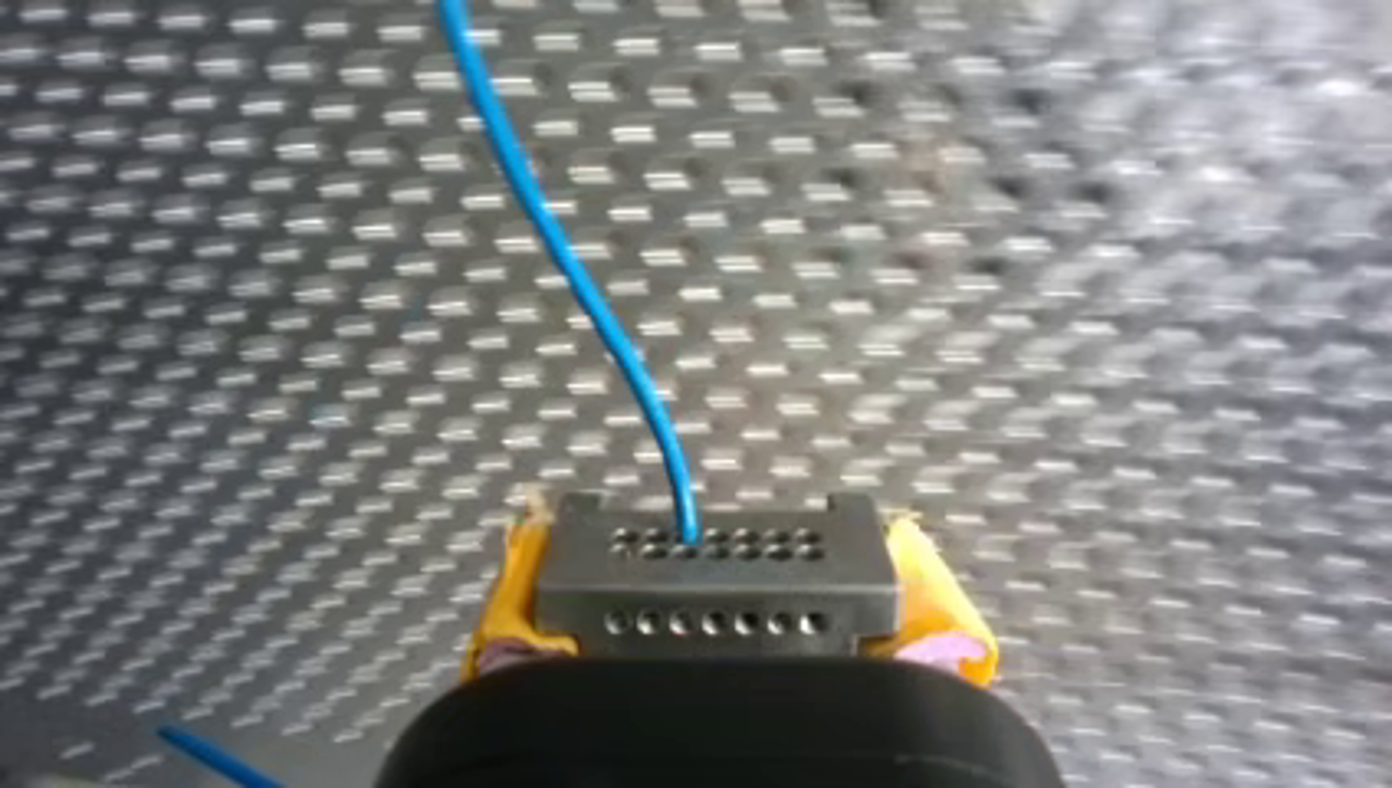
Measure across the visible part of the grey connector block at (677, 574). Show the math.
Physical size ≈ 4.3 cm
Endpoints: (540, 574), (894, 574)
Size in the image = 894 - 540 = 354 px
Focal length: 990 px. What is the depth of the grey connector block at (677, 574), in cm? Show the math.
Distance from the camera = focal length * physical size / size in the image = 990 * 4.3 / 354 = 12.0 cm
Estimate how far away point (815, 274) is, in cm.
25.6
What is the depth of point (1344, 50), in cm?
21.3
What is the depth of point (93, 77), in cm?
26.5
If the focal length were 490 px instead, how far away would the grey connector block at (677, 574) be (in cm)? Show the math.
Distance from the camera = focal length * physical size / size in the image = 490 * 4.3 / 354 = 6.0 cm
